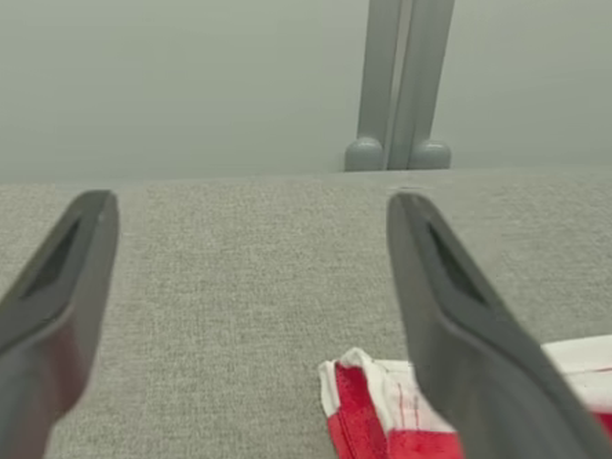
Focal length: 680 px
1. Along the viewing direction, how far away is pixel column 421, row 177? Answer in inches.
15.7
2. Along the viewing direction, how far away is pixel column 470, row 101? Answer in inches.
27.3
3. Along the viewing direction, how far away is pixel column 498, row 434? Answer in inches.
3.0
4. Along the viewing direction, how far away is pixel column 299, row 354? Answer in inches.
10.1
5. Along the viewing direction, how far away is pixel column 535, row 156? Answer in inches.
29.1
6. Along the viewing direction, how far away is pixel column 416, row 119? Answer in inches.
27.5
